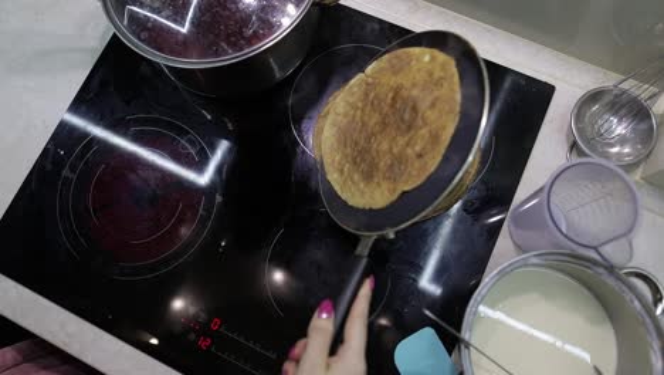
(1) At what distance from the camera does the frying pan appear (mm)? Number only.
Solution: 672
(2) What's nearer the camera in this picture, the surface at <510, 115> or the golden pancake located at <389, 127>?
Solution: golden pancake located at <389, 127>
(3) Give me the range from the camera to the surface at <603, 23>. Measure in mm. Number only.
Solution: 806
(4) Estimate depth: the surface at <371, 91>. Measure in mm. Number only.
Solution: 753
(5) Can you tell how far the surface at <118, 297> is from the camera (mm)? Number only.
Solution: 804
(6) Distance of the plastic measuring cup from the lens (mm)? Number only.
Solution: 750
